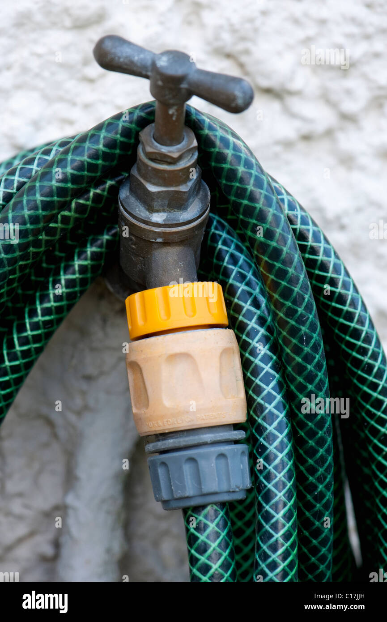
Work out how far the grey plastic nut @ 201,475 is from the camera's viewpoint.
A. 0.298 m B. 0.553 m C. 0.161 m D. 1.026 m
A.
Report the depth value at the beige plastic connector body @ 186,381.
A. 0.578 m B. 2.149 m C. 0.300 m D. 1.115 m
C.
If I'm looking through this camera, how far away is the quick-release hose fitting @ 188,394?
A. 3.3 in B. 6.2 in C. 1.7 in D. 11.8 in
D.
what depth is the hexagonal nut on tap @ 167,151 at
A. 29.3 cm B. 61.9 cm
A.
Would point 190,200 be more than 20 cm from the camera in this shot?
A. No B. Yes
B.
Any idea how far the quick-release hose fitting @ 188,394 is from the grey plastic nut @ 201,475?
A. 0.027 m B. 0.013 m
A.
